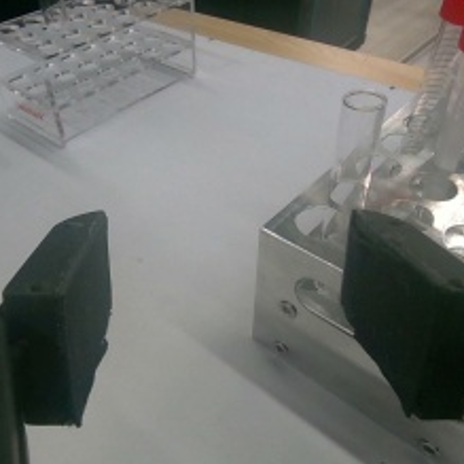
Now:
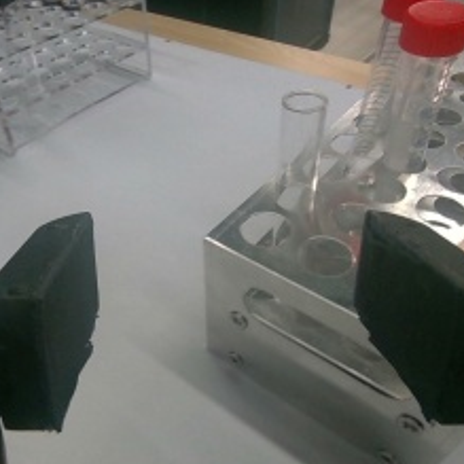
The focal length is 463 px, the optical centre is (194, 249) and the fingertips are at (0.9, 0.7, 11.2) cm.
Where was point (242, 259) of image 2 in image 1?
[297, 250]
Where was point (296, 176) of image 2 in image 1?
[349, 173]
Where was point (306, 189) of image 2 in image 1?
[357, 185]
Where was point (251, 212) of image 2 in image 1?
[304, 206]
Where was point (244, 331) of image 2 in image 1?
[293, 320]
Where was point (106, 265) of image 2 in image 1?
[154, 256]
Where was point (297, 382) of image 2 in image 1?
[341, 371]
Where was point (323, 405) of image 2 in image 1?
[365, 395]
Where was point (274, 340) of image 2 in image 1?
[322, 329]
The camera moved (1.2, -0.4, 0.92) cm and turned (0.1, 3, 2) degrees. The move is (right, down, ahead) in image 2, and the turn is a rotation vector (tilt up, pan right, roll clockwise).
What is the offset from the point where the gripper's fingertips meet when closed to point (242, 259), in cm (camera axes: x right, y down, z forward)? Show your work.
Match in image 1: (297, 250)
Lens distortion: small
Without the rotation = (297, 250) rotated by (-0.1, -3, -2) degrees = (272, 248)
Shift in x = 272 - 242 = 30 px
Pixels from centre = 272 - 194 = 78 px
Depth = (focal length * move right - pixels from centre * move ahead) / shift = (463 * 1.2 - 78 * 0.92) / 30 = (555.6 - 71.76) / 30 = 483.84 / 30 = 16.1 cm
Right of the camera = (x - centre x) * depth / focal length = (242 - 194) * 16.1 / 463 = 1.7 cm
Down from the camera = (y - centre y) * depth / focal length = (259 - 249) * 16.1 / 463 = 0.3 cm
From the fingertips = (right, down, depth) - fingertips = (1.7, 0.3, 16.1) - (0.9, 0.7, 11.2) = (0.8, -0.4, 4.9) cm
Is that point where the fingertips would close? no
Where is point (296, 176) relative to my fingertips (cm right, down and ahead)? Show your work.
Match in image 1: (349, 173)
Lens distortion: small
Without the rotation = (349, 173) rotated by (-0.1, -3, -2) degrees = (320, 170)
Shift in x = 320 - 296 = 24 px
Pixels from centre = 320 - 194 = 126 px
Depth = (focal length * move right - pixels from centre * move ahead) / shift = (463 * 1.2 - 126 * 0.92) / 24 = (555.6 - 115.92) / 24 = 439.68 / 24 = 18.3 cm
Right of the camera = (x - centre x) * depth / focal length = (296 - 194) * 18.3 / 463 = 4.0 cm
Down from the camera = (y - centre y) * depth / focal length = (176 - 249) * 18.3 / 463 = -2.9 cm
From the fingertips = (right, down, depth) - fingertips = (4.0, -2.9, 18.3) - (0.9, 0.7, 11.2) = (3.1, -3.6, 7.1) cm
Is that point where the fingertips would close? no
